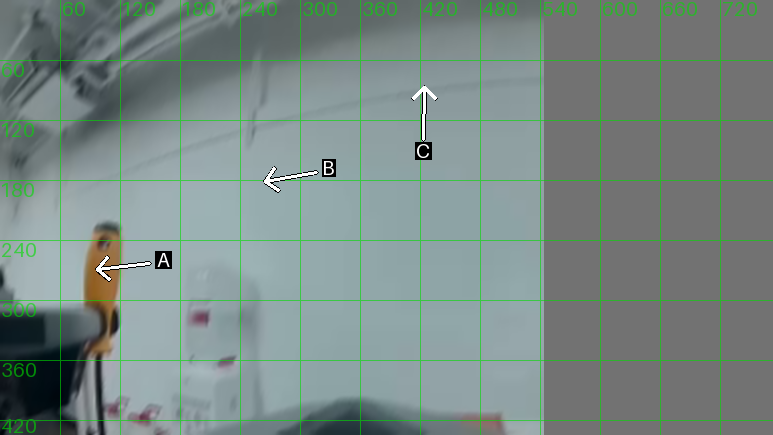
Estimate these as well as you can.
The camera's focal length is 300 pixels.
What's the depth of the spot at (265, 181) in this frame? 5.4 feet.
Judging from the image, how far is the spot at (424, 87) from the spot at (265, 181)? 3.1 feet.
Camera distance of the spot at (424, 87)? 4.3 feet.
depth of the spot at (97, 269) 0.7 feet.
